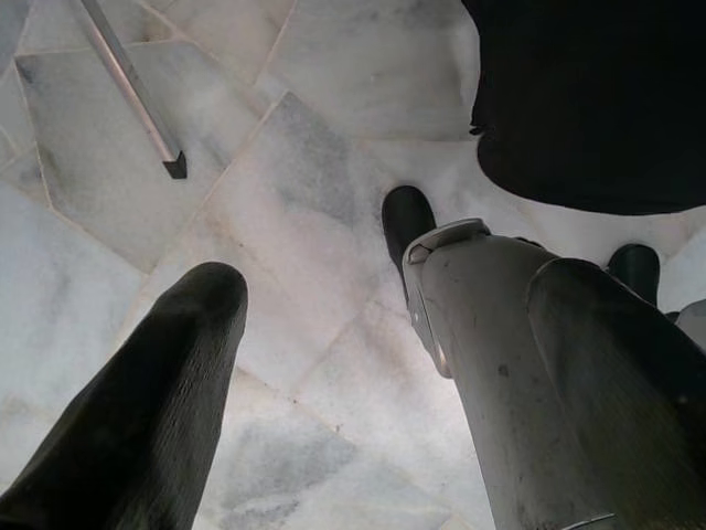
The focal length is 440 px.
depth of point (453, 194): 23 in
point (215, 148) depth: 23 in
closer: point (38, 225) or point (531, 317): point (531, 317)
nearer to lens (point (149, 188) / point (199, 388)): point (199, 388)
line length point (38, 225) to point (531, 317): 28 in
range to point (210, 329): 3 in
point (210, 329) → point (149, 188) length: 23 in
